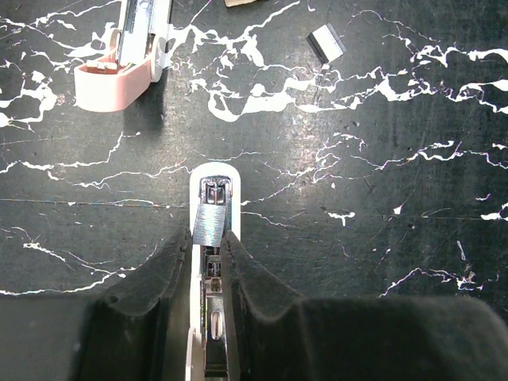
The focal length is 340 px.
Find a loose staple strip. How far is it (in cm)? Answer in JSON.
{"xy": [325, 42], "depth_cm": 20.4}
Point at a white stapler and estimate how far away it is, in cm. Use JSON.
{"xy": [215, 178], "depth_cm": 19.8}
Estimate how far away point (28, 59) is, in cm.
20.6
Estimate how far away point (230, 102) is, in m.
0.207
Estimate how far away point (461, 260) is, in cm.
21.1
